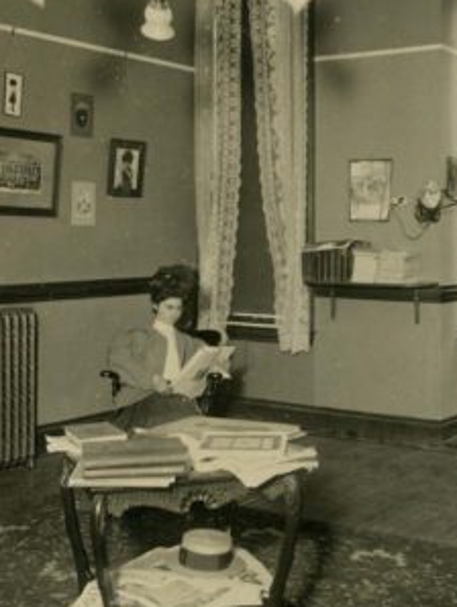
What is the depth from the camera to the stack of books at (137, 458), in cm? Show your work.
Edges: (75, 461), (190, 461)
True span across the view ≈ 36.7 cm
Span in the image = 190 − 75 = 115 px
Focal length ≈ 930 px
Distance from the camera = focal length × true span / span in the image = 930 × 36.7 / 115 = 296.8 cm
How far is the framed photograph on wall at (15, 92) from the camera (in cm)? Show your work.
Edges: (14, 72), (12, 117)
True span across the view ≈ 29.4 cm
Span in the image = √((14 − 12)² + (117 − 72)²) = 45 px
Distance from the camera = focal length × true span / span in the image = 930 × 29.4 / 45 = 607.6 cm
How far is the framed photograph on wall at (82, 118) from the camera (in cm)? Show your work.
Edges: (82, 93), (81, 137)
True span across the view ≈ 31.6 cm
Span in the image = √((82 − 81)² + (137 − 93)²) = 44 px
Distance from the camera = focal length × true span / span in the image = 930 × 31.6 / 44 = 667.9 cm
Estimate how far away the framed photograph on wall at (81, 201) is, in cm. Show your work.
Edges: (83, 180), (82, 226)
True span across the view ≈ 33.1 cm
Span in the image = √((83 − 82)² + (226 − 180)²) = 46 px
Distance from the camera = focal length × true span / span in the image = 930 × 33.1 / 46 = 669.2 cm
